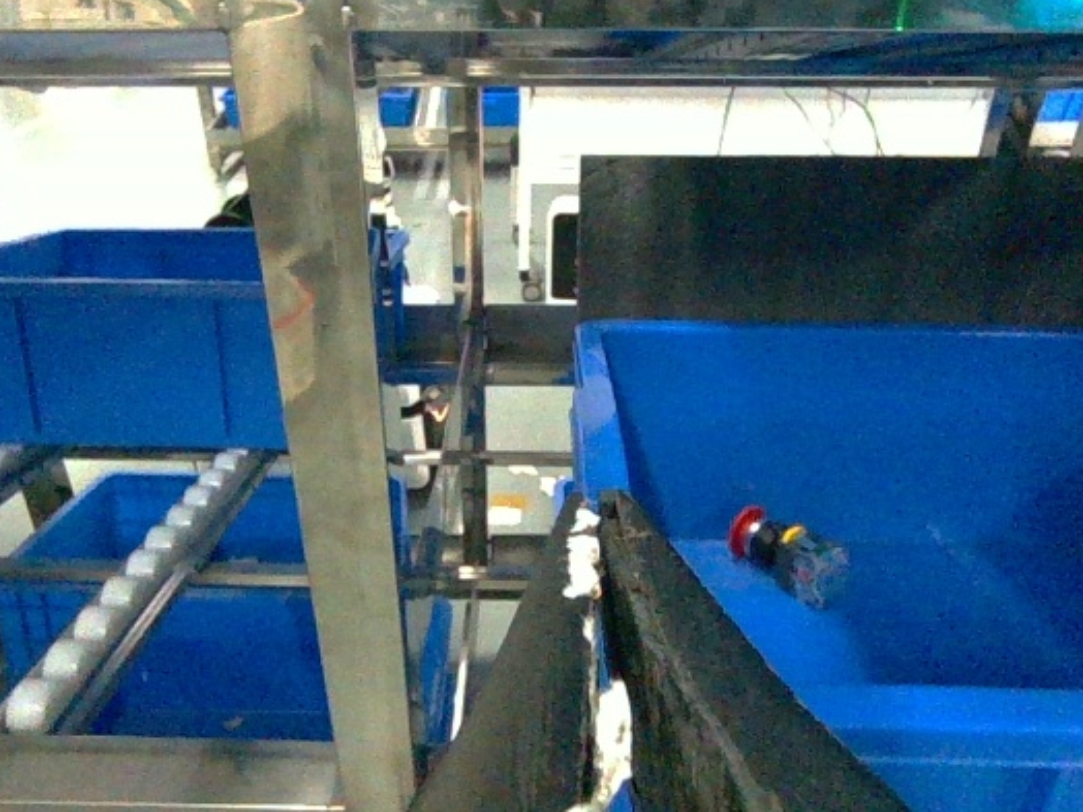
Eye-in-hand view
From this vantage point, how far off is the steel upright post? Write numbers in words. twelve inches
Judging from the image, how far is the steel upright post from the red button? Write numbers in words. fourteen inches
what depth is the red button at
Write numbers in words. twenty-one inches
